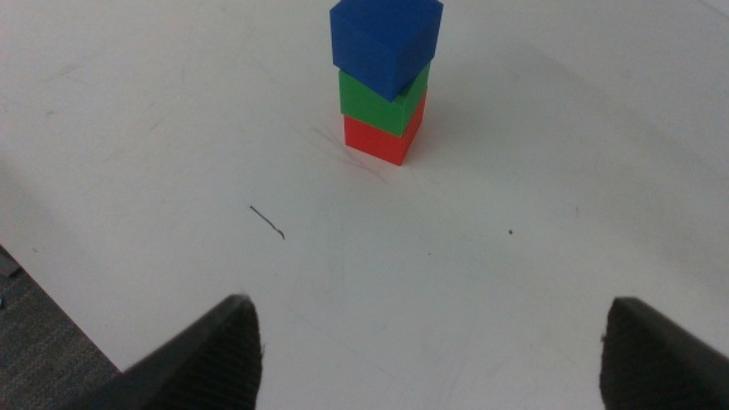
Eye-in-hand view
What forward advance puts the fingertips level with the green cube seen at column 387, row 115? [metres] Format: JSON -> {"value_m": 0.302}
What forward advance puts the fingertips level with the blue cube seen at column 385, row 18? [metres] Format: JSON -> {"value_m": 0.264}
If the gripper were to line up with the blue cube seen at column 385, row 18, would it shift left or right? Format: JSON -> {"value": "left"}
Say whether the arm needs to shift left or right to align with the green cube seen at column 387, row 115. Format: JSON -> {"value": "left"}
